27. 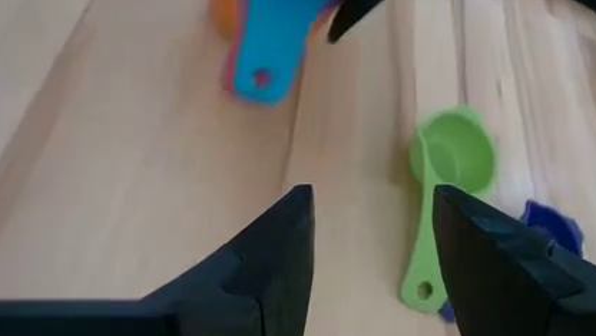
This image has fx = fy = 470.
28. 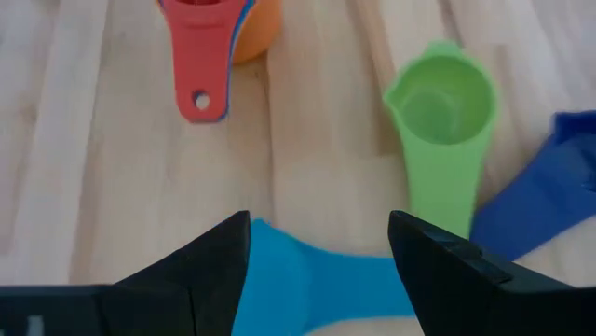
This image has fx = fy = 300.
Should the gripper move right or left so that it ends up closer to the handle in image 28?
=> left
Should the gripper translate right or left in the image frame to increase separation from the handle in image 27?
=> left
